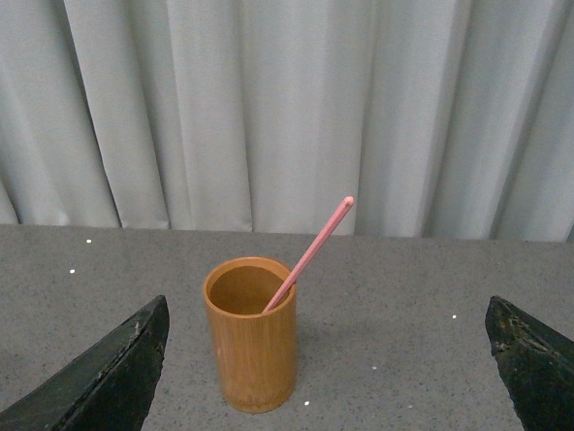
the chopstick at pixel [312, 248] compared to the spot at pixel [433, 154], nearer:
the chopstick at pixel [312, 248]
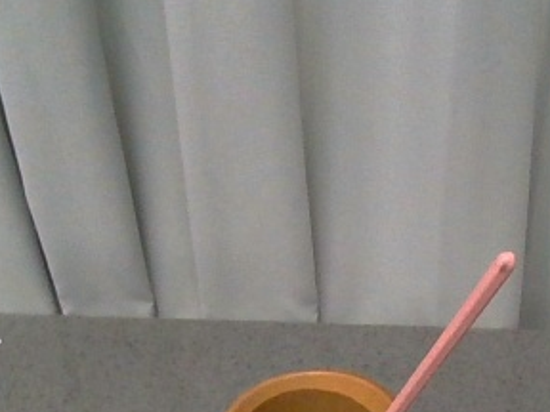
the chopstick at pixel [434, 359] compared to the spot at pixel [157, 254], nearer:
the chopstick at pixel [434, 359]
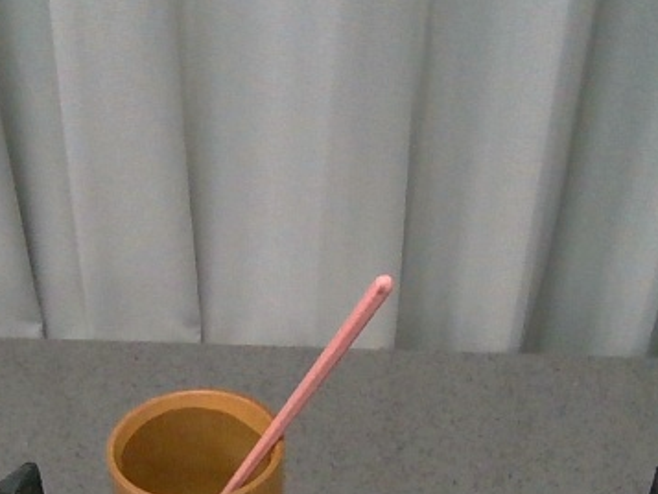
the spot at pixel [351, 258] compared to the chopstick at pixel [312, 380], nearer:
the chopstick at pixel [312, 380]
